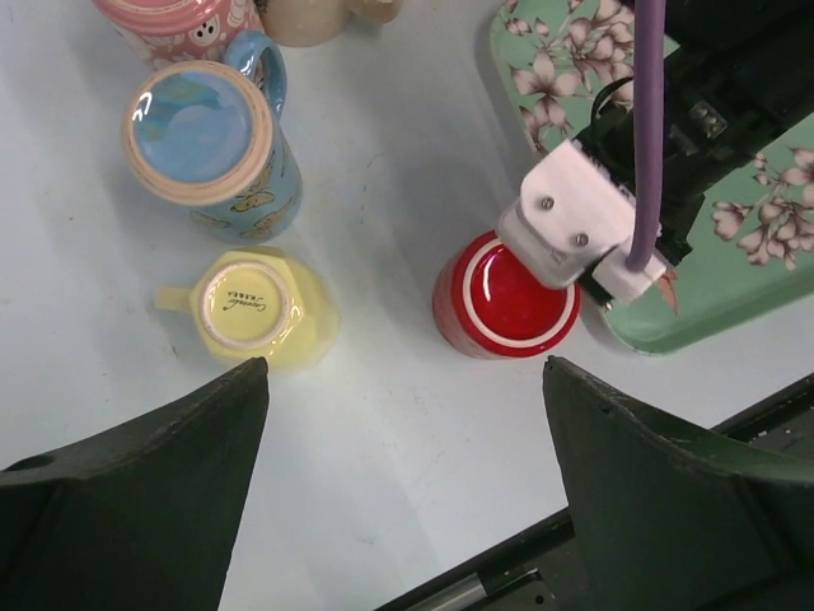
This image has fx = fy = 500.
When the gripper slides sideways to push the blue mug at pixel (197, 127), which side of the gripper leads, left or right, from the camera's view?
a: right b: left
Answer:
b
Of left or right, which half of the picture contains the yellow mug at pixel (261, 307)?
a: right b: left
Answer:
b
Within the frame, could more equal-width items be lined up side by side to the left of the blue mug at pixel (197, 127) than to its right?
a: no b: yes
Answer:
a
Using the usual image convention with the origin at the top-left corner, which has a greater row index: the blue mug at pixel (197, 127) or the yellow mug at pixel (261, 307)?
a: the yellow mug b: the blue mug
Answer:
a
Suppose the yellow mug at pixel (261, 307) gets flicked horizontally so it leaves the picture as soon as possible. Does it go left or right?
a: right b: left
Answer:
b
